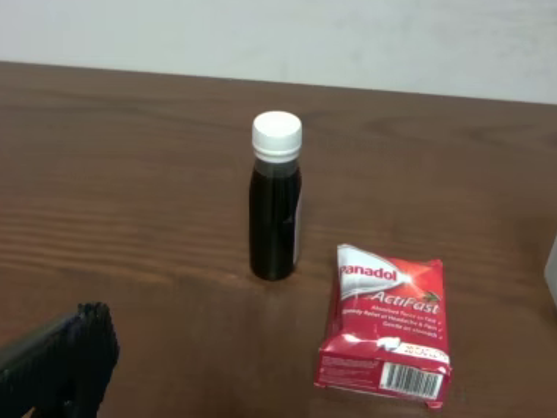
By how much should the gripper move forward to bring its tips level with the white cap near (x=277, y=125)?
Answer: 18.9 centimetres.
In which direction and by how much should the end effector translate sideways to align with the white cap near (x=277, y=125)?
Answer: Left by 3.0 centimetres.
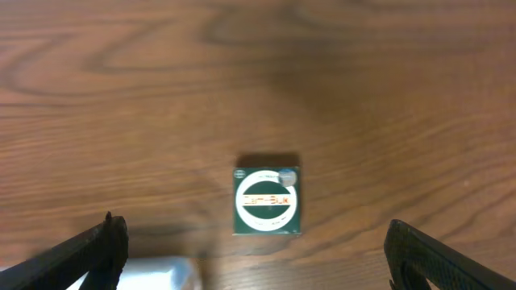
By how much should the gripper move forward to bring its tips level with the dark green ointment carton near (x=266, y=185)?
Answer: 13.6 centimetres.
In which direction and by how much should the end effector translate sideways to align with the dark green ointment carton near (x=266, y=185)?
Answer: Right by 0.9 centimetres.
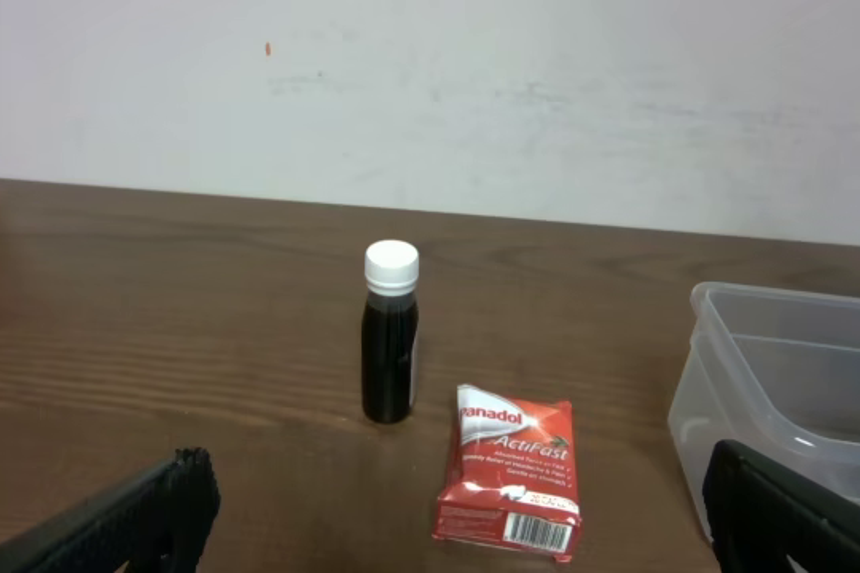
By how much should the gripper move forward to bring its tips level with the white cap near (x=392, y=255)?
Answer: 18.9 centimetres.
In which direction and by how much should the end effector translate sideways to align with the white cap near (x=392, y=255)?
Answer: Left by 3.0 centimetres.
